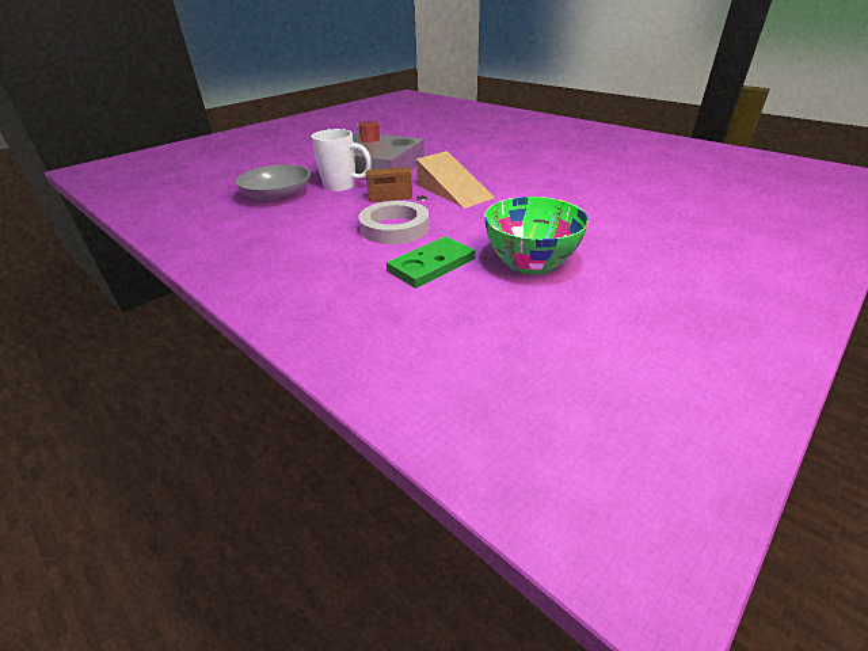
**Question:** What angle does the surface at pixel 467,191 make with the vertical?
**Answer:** 70°

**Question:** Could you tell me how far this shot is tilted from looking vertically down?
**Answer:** 53°

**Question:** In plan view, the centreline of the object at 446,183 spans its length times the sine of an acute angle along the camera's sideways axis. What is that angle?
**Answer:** 35°

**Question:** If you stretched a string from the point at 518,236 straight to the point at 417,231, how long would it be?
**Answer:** 8 in

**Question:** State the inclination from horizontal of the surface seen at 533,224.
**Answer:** 63°

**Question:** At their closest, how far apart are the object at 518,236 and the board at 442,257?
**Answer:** 1 in

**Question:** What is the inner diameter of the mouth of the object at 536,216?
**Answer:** 5 in

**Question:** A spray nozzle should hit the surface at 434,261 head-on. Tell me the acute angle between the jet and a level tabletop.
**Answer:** 85°

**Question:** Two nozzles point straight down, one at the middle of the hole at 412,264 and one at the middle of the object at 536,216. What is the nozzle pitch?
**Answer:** 7 in

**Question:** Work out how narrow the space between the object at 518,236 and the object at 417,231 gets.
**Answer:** 5 in

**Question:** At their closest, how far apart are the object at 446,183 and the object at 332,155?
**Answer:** 3 in

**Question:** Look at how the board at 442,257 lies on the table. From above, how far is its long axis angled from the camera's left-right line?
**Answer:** 42°

